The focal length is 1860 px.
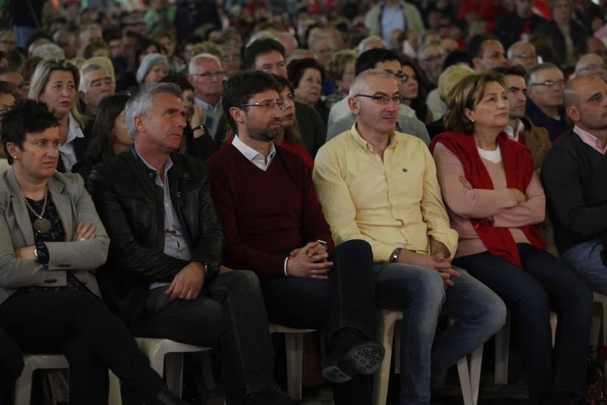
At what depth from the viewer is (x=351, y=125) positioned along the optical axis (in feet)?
33.9

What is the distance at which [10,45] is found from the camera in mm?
16891

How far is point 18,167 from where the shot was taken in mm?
7609

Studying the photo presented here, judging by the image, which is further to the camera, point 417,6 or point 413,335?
point 417,6

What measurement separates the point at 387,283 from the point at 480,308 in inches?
16.8

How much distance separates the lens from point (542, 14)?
2356 centimetres

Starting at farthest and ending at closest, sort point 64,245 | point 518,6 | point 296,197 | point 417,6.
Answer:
point 417,6
point 518,6
point 296,197
point 64,245

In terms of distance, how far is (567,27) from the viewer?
75.0 ft

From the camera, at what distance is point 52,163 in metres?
7.57

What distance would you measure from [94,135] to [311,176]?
1098mm

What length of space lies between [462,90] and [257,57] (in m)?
3.18

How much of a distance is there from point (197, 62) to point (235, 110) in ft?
14.5

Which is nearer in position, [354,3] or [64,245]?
[64,245]

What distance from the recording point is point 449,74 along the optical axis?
1189 cm

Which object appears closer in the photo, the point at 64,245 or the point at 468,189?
the point at 64,245

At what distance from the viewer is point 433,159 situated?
934 centimetres

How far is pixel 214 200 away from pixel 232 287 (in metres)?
0.96

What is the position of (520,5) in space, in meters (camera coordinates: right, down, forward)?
(2.63, -2.39, 22.58)

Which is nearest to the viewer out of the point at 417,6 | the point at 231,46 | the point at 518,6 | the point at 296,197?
the point at 296,197

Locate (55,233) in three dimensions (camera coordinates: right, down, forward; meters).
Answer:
(-1.01, 0.13, 7.57)

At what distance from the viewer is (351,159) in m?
9.05

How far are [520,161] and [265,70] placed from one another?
3.24m

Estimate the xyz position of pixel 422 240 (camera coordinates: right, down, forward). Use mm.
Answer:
(575, 184, 8977)
